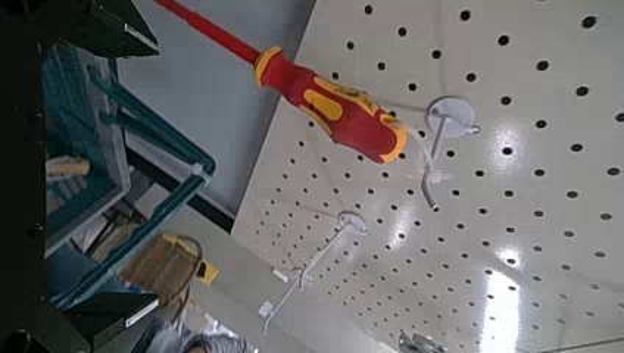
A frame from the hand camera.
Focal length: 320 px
How far off is the handle at (147, 133) from whoever took this picture in meters?
0.272 m.
From where this photo was taken, how far away is point (84, 71) in meters?
0.252 m.
Camera-to-point (534, 122) range in meters?
0.221 m.
Identify whichever of point (239, 178) and point (271, 83) lies farther from the camera.
Point (239, 178).
At what distance from the camera does point (306, 339) appear in meters?
2.142 m.
What's the distance from my viewpoint to point (367, 187) in meters?
0.327 m.
